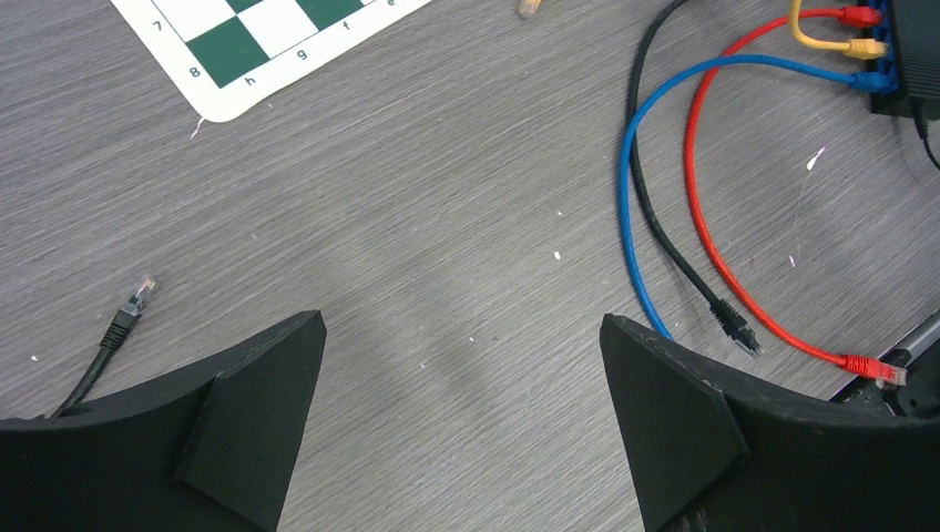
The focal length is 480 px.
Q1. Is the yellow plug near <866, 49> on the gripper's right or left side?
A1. The yellow plug near <866, 49>? right.

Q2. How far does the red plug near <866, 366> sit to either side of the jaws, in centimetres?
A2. 28 centimetres to the right, roughly.

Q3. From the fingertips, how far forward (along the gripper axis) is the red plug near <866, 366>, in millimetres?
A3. 79 millimetres along the approach axis.

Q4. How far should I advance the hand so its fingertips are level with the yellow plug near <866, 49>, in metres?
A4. 0.30 metres or so.

